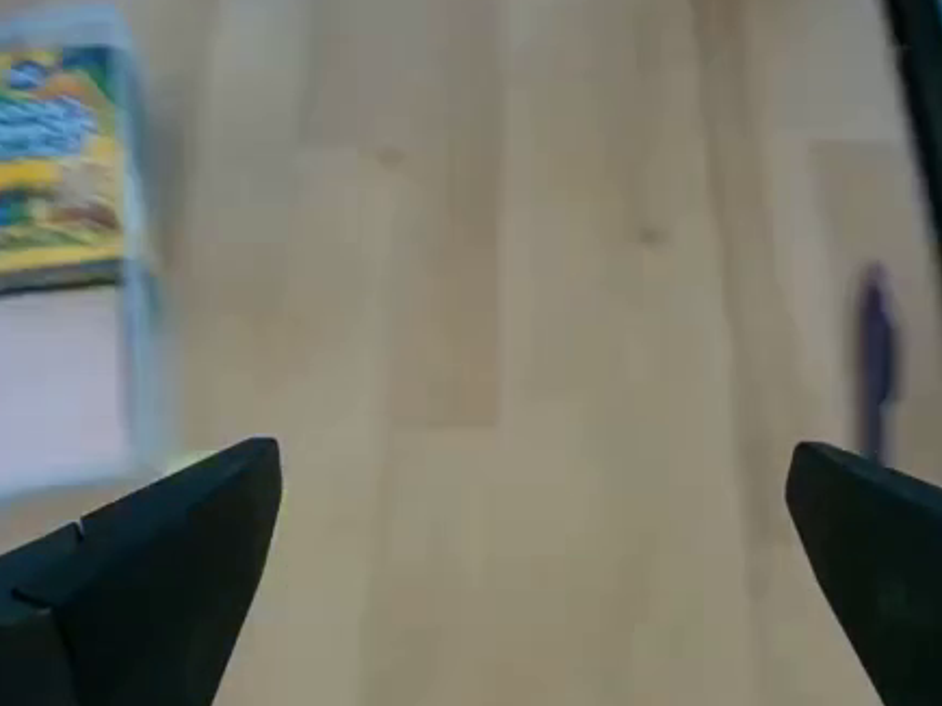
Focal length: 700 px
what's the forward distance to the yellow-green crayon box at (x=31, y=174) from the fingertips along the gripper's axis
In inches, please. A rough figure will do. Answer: about 7 inches
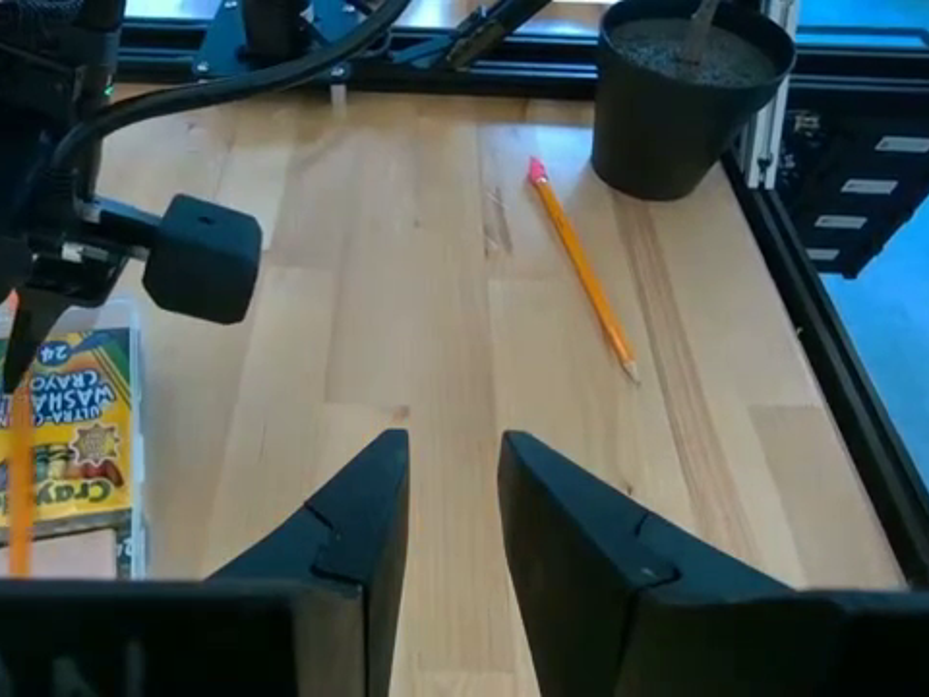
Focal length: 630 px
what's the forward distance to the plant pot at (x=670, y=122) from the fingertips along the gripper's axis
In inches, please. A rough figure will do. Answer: about 13 inches
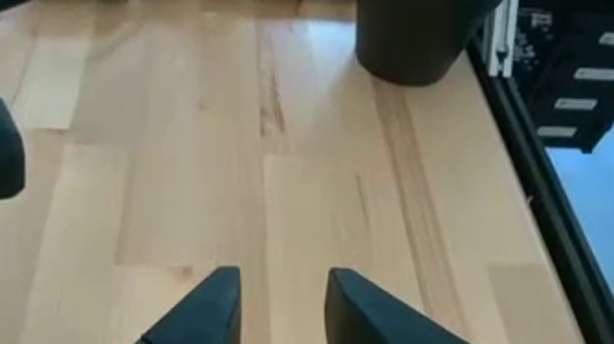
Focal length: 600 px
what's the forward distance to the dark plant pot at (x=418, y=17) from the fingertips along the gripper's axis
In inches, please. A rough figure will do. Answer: about 14 inches
